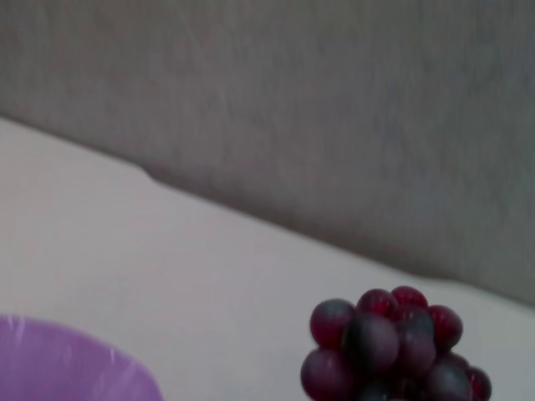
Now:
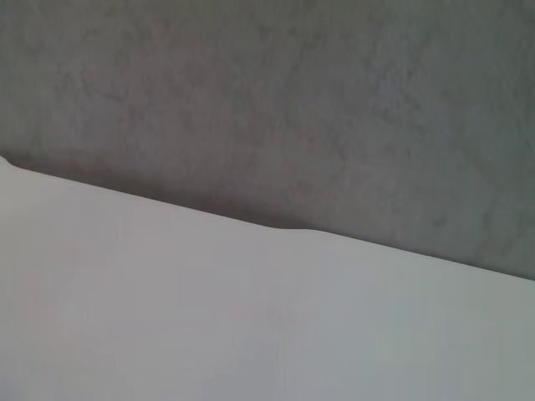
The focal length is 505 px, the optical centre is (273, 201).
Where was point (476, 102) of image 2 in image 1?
out of view
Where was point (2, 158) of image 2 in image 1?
[142, 171]
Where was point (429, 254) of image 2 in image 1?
out of view
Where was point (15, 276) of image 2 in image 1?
[173, 318]
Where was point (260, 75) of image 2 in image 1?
[421, 115]
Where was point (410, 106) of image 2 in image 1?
out of view
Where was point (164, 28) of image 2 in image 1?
[321, 59]
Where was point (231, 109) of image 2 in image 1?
[382, 147]
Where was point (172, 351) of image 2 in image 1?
out of view
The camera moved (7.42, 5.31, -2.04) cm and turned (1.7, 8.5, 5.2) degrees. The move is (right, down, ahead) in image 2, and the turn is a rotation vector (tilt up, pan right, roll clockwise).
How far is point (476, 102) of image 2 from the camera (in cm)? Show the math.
In image 1: out of view, so can't triangulate
Estimated depth ≈ 47.3 cm
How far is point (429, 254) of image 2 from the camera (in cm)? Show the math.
In image 1: out of view, so can't triangulate
Estimated depth ≈ 55.1 cm
